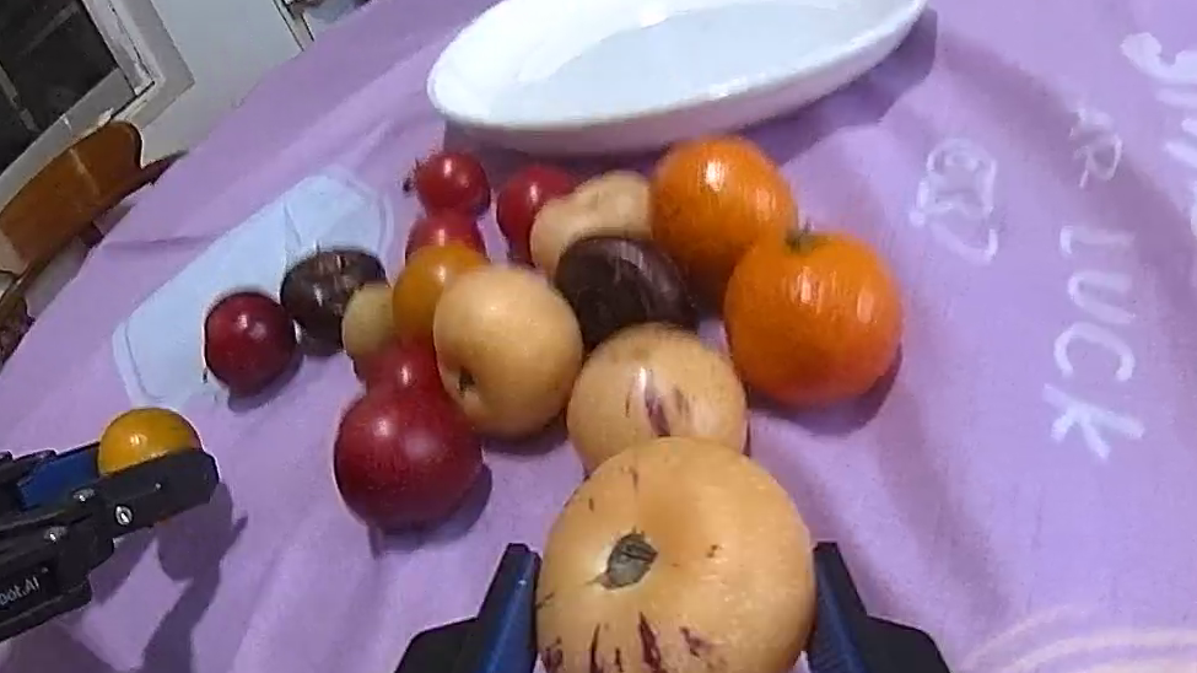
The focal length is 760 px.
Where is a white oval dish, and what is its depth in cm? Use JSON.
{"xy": [681, 32], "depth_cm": 37.5}
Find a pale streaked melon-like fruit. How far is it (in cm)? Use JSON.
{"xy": [678, 585], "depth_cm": 10.0}
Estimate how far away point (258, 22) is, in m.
1.298
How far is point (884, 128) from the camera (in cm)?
27.2
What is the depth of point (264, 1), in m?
1.295
